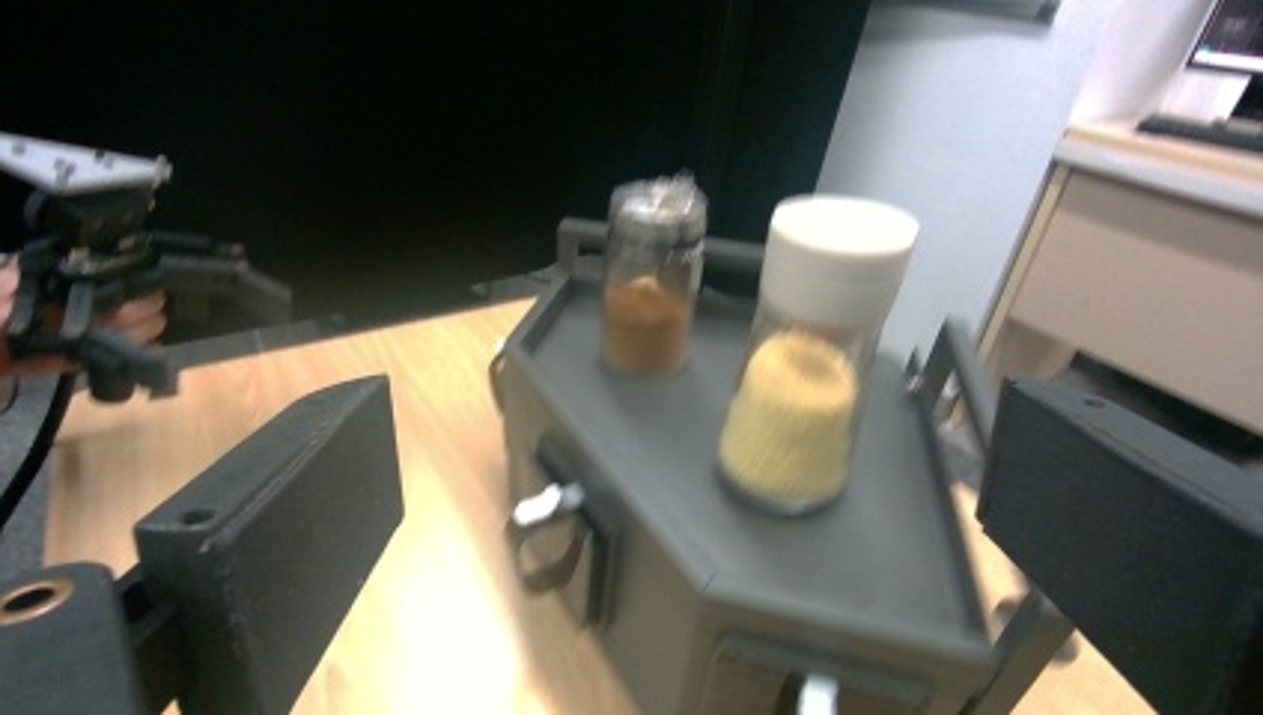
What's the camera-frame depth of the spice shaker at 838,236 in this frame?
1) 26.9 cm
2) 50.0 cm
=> 1) 26.9 cm
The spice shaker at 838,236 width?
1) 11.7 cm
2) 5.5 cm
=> 2) 5.5 cm
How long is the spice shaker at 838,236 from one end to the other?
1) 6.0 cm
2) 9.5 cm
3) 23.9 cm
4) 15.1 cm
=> 4) 15.1 cm
